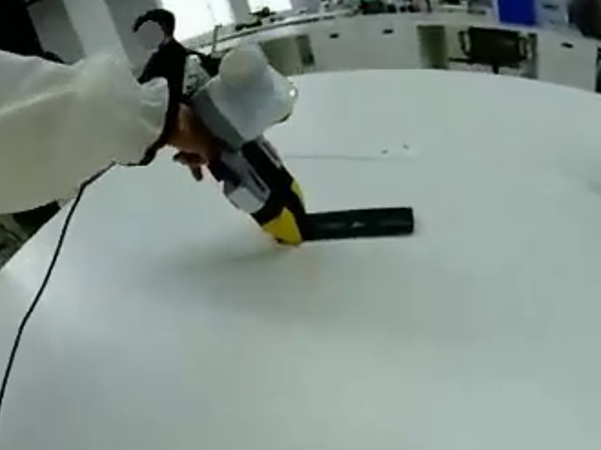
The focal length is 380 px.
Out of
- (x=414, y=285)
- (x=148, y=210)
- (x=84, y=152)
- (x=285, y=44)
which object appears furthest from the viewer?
(x=285, y=44)

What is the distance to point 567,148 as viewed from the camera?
49.8 cm

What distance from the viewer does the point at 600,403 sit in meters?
0.190

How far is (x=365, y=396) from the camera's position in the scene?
0.246 meters

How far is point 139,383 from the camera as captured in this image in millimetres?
301

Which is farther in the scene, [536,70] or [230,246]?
[536,70]

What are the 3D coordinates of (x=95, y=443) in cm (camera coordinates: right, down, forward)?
(-18.0, 17.5, 25.4)

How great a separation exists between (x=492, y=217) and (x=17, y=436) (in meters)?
0.563

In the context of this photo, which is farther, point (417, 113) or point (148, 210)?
point (417, 113)

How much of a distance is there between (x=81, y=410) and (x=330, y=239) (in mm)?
307

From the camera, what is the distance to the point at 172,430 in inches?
10.00

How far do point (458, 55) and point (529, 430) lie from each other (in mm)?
3466

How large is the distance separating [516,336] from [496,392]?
5.6 cm

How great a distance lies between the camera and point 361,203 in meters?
0.454

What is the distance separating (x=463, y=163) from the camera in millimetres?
493

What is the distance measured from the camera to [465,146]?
53.5 centimetres

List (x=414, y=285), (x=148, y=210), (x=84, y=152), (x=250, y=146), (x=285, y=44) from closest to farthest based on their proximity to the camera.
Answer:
(x=84, y=152), (x=414, y=285), (x=250, y=146), (x=148, y=210), (x=285, y=44)

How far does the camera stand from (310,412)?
245mm

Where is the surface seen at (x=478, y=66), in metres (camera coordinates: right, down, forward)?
(1.493, -1.488, 2.927)

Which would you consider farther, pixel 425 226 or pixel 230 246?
pixel 230 246

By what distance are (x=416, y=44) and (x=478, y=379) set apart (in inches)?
98.48

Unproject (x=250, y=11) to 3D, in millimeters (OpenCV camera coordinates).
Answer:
(-642, -2944, 4599)

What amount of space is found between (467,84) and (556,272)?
2.162 ft
